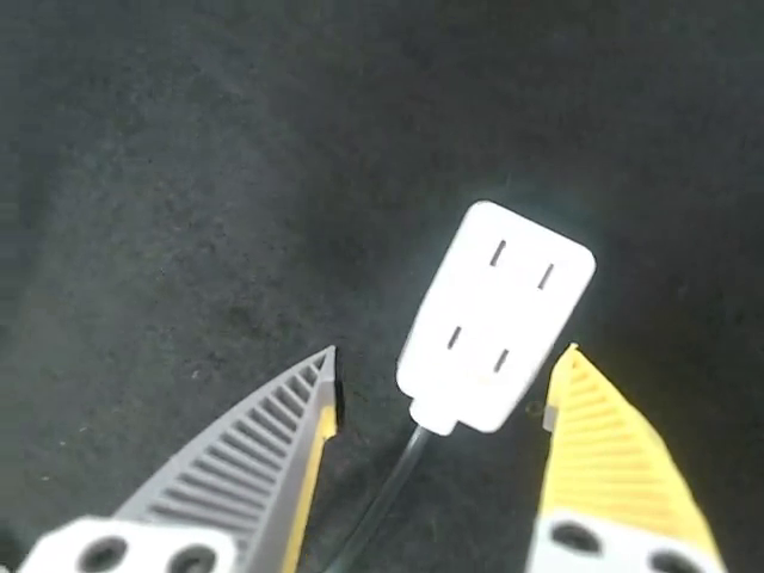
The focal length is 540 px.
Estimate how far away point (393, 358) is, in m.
0.144
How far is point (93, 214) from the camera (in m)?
0.145
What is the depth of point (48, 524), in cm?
16.1
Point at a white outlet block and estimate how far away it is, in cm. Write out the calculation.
Position in the image: (498, 315)
Opposite edges: (423, 297), (546, 359)
Apparent span = √((546 - 423)² + (359 - 297)²) = 138 px
Physical span ≈ 3.2 cm
Depth = focal length × physical span / apparent span = 540 × 3.2 / 138 = 12.5 cm
